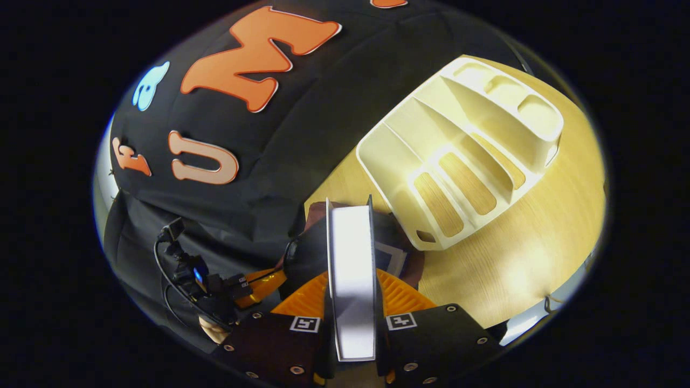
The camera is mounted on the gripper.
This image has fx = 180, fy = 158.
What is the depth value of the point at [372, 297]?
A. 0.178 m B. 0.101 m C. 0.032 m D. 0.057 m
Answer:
B. 0.101 m
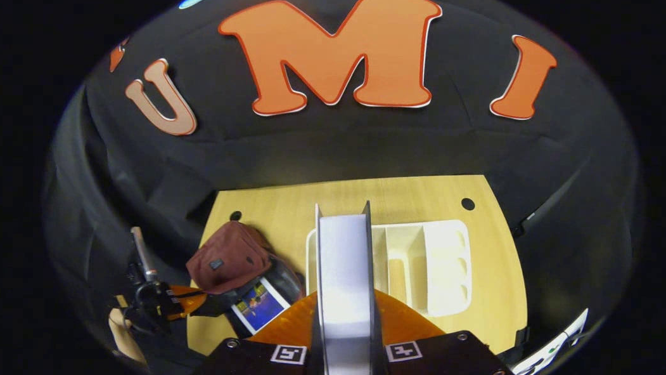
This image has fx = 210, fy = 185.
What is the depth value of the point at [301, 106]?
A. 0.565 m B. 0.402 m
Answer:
B. 0.402 m
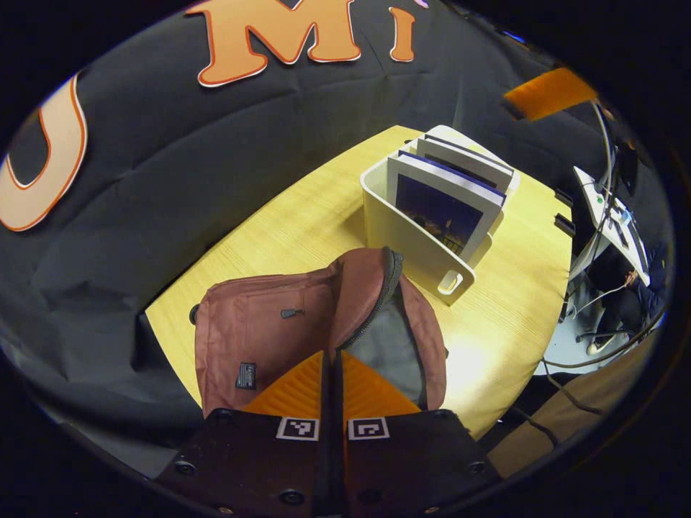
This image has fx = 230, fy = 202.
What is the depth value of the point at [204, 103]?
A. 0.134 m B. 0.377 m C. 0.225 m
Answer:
C. 0.225 m
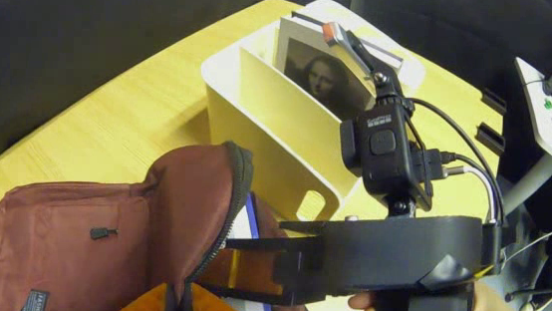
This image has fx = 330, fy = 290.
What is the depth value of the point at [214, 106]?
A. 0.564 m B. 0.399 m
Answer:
B. 0.399 m
